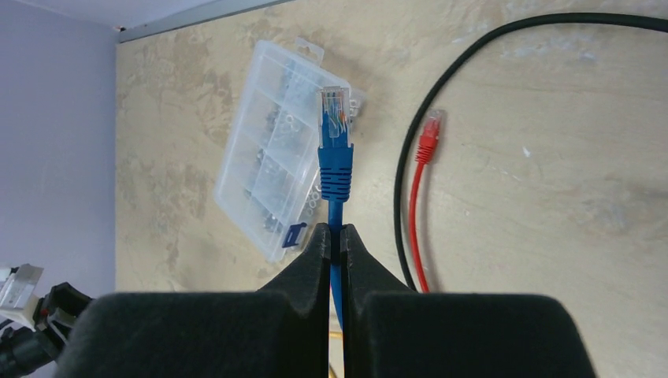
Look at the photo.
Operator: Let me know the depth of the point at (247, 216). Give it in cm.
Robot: 38.8
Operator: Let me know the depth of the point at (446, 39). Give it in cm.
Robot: 27.5
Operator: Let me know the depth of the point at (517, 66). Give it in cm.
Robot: 24.3
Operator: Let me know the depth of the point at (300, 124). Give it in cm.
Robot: 32.9
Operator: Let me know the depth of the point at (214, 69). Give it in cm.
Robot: 48.6
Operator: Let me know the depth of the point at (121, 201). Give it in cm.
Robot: 74.9
